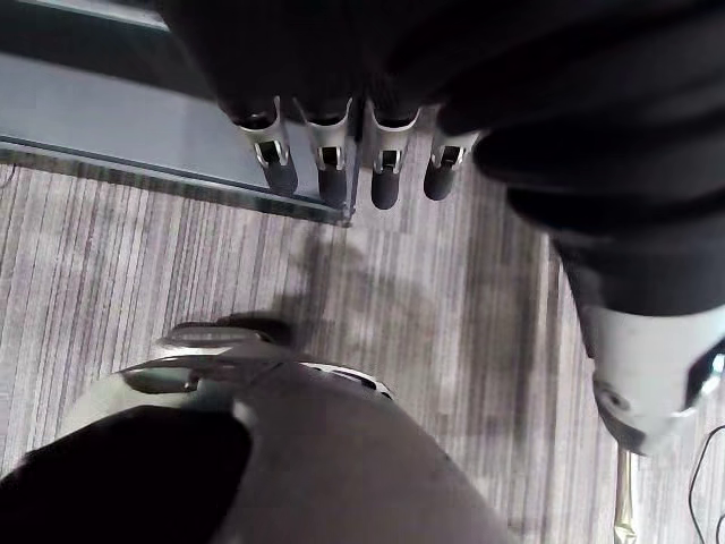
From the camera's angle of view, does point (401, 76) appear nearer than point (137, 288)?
Yes

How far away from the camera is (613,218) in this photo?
0.067 metres

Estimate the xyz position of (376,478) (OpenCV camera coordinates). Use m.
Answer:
(0.001, 0.066, 0.117)

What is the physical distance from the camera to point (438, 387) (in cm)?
67.9

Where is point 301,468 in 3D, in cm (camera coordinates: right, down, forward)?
(-2.4, 6.3, 11.7)

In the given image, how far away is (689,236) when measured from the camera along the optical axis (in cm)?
6.3

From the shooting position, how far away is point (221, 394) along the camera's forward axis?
0.497ft

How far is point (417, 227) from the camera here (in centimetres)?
69.2

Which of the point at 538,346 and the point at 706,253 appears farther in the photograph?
the point at 538,346

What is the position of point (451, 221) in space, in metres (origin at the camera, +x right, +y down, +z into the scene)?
(0.161, -0.126, 0.716)

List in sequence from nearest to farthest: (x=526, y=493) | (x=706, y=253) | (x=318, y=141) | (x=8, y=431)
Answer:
(x=706, y=253) → (x=318, y=141) → (x=8, y=431) → (x=526, y=493)

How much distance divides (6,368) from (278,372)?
0.558 metres

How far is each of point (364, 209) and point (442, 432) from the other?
45.7cm

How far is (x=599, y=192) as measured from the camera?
0.064m

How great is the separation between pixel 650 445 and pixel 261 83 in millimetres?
171

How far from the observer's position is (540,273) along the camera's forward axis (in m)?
0.772

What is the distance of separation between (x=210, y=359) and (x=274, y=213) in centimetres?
45.7

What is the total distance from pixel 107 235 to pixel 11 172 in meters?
0.147

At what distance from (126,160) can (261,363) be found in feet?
1.273

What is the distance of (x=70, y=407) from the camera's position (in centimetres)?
49.5

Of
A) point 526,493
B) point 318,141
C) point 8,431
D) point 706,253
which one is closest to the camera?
point 706,253

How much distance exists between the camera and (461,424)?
0.687 m

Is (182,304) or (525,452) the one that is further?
(525,452)
